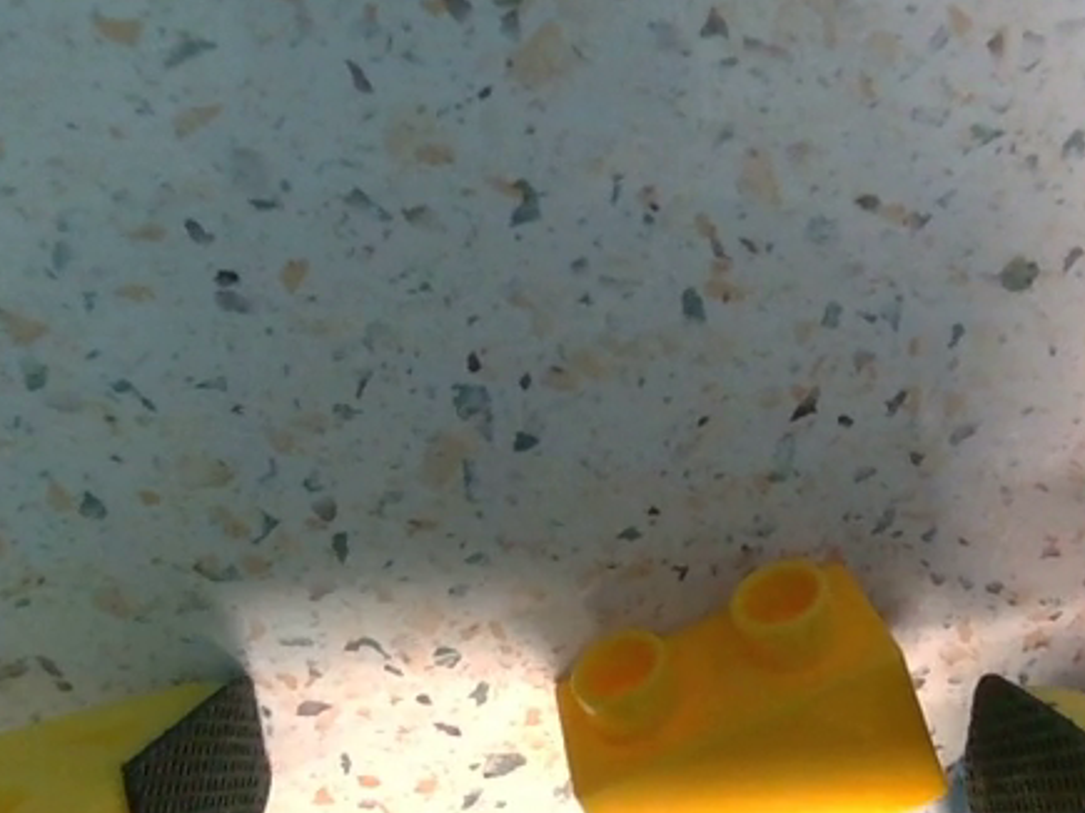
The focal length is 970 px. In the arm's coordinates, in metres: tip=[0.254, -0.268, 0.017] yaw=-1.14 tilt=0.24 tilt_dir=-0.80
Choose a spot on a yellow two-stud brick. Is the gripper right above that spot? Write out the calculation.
Yellow two-stud brick: at (749, 739)
Spot straight below the gripper: (616, 731)
Gap right in the image: about 0.011 m
Gap up in the image: about 0.004 m
Image right, in the arm's axes = (cos(yaw), sin(yaw)) = (cos(-1.14), sin(-1.14)) = (0.418, -0.909)
Image up, in the arm's axes = (-sin(yaw), cos(yaw)) = (0.909, 0.418)
Move = gap right * image right + gap up * image up = 0.011 * (0.418, -0.909) + 0.004 * (0.909, 0.418) = (0.008, -0.008) m
Goal = tip + move = (0.254, -0.268) + (0.008, -0.008) = (0.262, -0.276) m
Length of the move = sqrt(0.008^2 + (-0.008)^2) = 0.011 m
Lined up (within 0.02 m)? 0.011 < 0.02, so yes
